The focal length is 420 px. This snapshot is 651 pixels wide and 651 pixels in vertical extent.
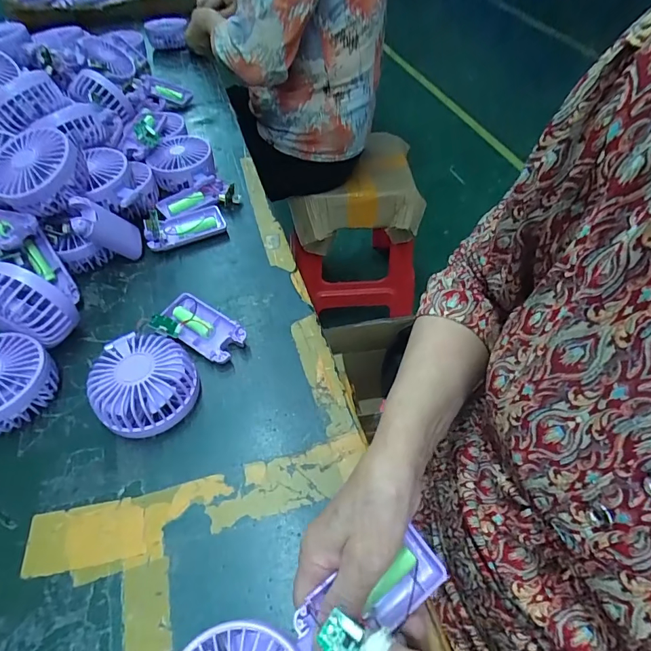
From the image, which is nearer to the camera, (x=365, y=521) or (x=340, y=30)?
(x=365, y=521)

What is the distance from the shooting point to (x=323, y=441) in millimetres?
360

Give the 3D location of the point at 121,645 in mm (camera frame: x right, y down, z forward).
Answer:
(-134, 210, 279)

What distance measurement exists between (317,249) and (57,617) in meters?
0.91

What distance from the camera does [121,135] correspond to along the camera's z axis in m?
0.60

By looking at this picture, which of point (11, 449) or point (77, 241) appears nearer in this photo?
point (11, 449)

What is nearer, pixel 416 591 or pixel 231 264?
pixel 416 591

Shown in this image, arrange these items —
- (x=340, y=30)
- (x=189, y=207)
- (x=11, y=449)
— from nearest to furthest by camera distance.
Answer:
(x=11, y=449) → (x=189, y=207) → (x=340, y=30)

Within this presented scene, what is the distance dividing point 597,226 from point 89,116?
53.6 cm

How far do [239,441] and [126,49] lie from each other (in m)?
0.81

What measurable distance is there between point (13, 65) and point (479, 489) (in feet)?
2.39

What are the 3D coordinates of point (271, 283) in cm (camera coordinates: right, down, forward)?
(-6.1, -4.8, 47.9)

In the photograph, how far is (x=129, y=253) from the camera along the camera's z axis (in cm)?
49.8

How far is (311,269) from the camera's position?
3.973ft

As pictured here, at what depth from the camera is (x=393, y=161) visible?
3.816 feet

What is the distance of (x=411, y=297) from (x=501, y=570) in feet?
3.46

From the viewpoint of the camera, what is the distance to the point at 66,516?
1.088 feet

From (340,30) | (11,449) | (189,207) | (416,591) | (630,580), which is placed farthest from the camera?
(340,30)

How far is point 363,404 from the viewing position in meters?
1.23

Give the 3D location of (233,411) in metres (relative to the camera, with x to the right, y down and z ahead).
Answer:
(-0.083, 0.077, 0.381)

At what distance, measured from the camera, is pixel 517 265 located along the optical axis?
0.29 metres

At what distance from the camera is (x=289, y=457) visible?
35.4 centimetres

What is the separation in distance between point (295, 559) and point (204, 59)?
0.97m
